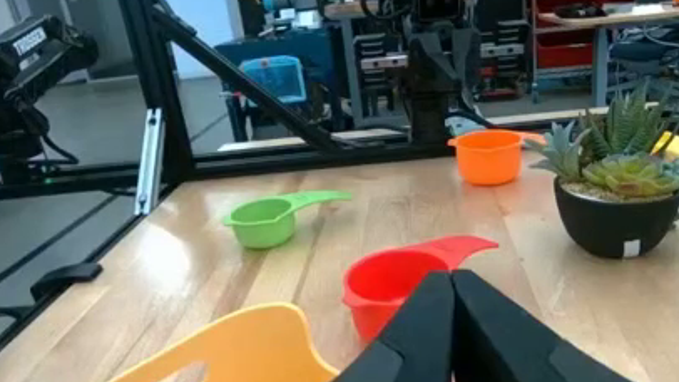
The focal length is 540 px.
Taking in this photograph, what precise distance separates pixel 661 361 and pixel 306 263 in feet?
0.977

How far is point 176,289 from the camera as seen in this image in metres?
0.493

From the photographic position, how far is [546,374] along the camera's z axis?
61 millimetres

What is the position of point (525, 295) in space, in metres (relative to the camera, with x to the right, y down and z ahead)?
(0.144, 0.080, 0.402)

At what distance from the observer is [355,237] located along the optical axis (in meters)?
0.536

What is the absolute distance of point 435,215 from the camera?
22.02 inches

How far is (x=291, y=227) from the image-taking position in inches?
21.84

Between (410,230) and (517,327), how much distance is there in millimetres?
462

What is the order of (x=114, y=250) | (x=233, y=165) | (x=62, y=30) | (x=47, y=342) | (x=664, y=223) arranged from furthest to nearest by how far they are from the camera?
1. (x=62, y=30)
2. (x=233, y=165)
3. (x=114, y=250)
4. (x=47, y=342)
5. (x=664, y=223)

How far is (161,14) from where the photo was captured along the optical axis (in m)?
0.723

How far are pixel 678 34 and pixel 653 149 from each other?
426.2 cm

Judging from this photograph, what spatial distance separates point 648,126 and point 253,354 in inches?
14.31

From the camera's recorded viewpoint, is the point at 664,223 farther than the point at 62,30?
No

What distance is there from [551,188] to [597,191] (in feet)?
0.565

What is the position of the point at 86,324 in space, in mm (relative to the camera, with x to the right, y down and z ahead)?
(-206, 110, 463)

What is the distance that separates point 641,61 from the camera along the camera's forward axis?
386.3 cm

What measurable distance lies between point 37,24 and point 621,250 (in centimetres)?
86.5

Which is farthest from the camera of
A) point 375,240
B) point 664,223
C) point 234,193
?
point 234,193

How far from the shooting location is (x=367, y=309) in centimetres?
34.7

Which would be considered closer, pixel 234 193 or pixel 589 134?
pixel 589 134

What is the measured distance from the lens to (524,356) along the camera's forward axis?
0.219 feet

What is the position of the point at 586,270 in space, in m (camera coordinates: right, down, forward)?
(0.201, 0.065, 0.421)

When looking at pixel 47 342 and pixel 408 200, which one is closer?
pixel 47 342
